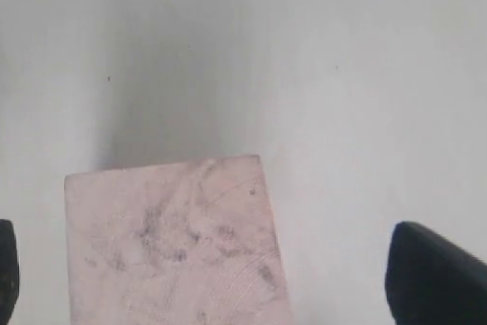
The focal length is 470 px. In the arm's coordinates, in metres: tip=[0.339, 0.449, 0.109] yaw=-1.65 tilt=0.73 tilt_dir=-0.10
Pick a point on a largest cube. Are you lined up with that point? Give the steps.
Largest cube: pixel (179, 262)
Where the gripper would land, going straight down: (193, 268)
Error right in the image ≈ -0.005 m
Error up in the image ≈ 0.002 m
Image right, in the arm's axes = (cos(yaw), sin(yaw)) = (cos(-1.65), sin(-1.65)) = (-0.079, -0.997)
Image up, in the arm's axes = (-sin(yaw), cos(yaw)) = (0.997, -0.079)
Move = error right · image right + error up · image up = -0.005 · (-0.079, -0.997) + 0.002 · (0.997, -0.079) = (0.002, 0.005) m
Goal = tip + move = (0.339, 0.449) + (0.002, 0.005) = (0.341, 0.454) m
Distance to move = √(0.002² + 0.005²) = 0.005 m
Lined up (within 0.02 m)? 0.005 < 0.02, so yes
